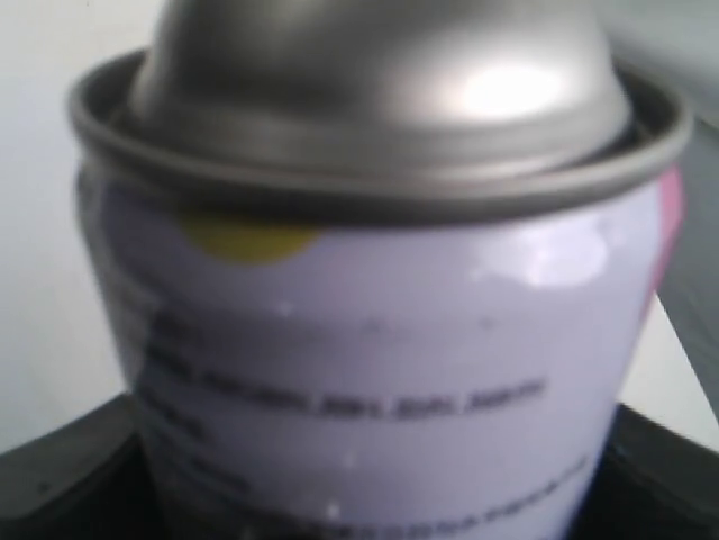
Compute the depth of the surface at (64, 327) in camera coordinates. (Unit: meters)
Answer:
Its depth is about 0.262m.
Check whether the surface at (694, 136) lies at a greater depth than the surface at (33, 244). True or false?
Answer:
true
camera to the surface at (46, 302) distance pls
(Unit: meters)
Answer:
Looks like 0.262m.
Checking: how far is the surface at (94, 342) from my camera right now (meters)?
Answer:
Approximately 0.266m.
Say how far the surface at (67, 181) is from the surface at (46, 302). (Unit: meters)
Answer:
Roughly 0.065m in a straight line.
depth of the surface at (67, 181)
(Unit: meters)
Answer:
0.289m from the camera.
